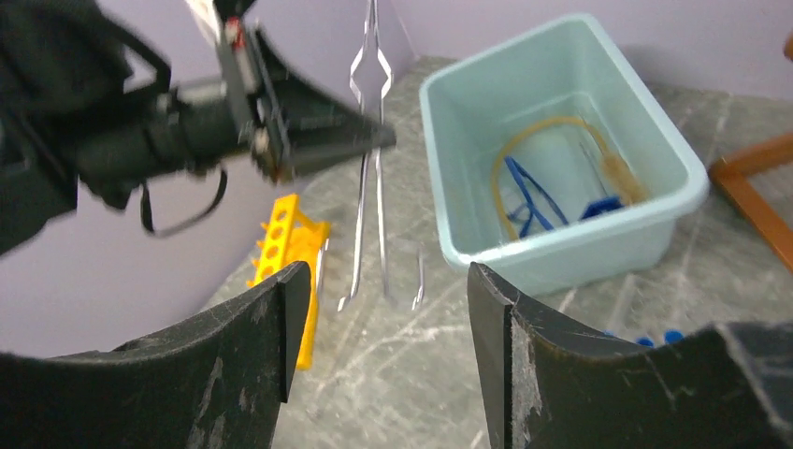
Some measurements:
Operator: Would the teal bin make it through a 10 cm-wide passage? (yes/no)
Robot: No.
